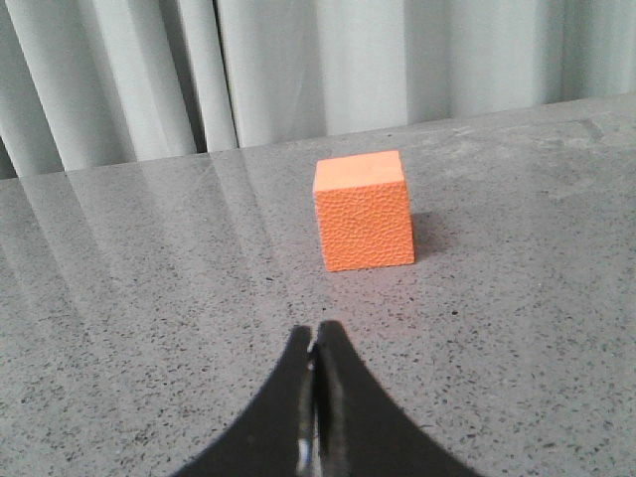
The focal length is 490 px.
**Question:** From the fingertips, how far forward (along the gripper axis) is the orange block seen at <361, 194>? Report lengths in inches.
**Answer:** 7.6 in

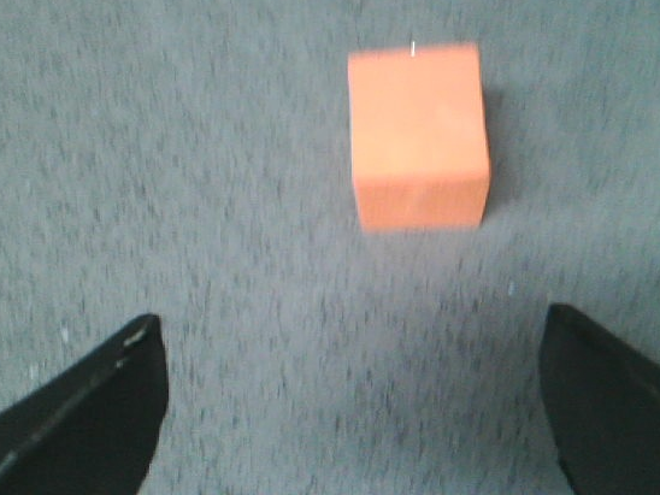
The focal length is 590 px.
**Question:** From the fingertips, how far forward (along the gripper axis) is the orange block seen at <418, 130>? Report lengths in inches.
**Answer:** 6.0 in

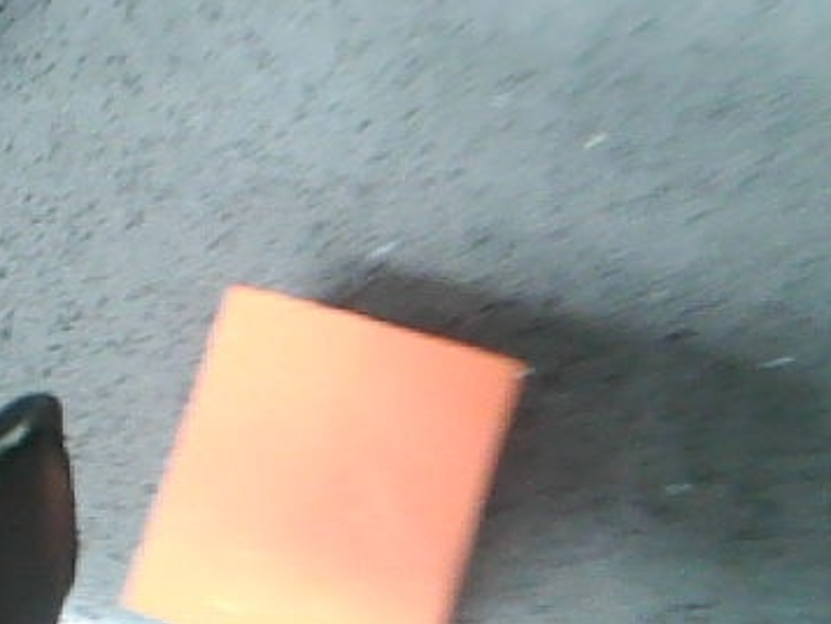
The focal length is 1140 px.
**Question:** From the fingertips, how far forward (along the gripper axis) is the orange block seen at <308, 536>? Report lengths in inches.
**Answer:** 2.9 in

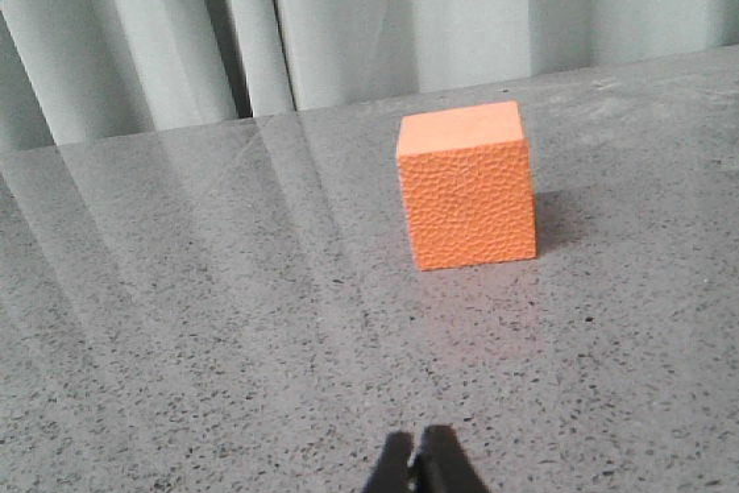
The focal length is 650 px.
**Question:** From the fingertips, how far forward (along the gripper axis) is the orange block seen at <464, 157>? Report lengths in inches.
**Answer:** 7.6 in

